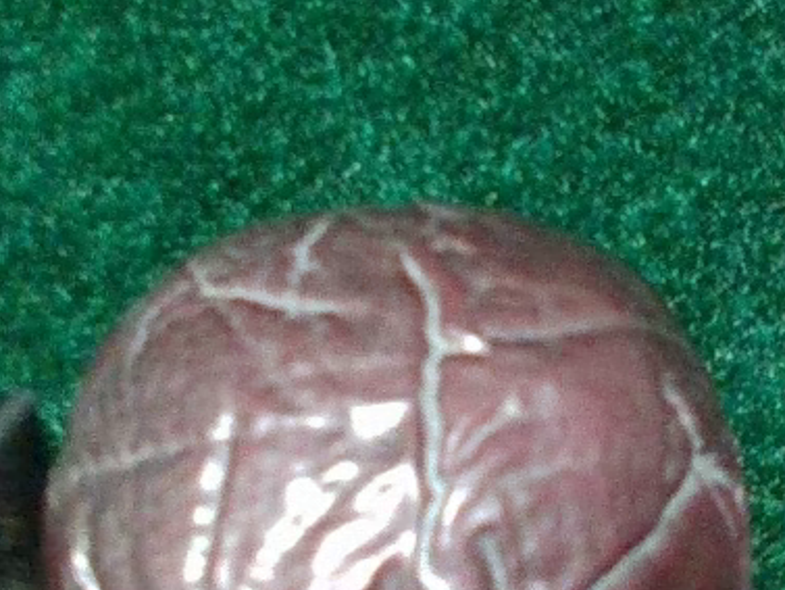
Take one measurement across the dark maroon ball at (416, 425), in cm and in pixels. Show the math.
Actual span ≈ 4.7 cm
Edges: (69, 425), (725, 425)
Span in pixels = 725 − 69 = 656 px
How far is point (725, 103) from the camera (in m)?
0.14
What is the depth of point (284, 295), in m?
0.09
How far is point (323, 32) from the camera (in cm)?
13.6
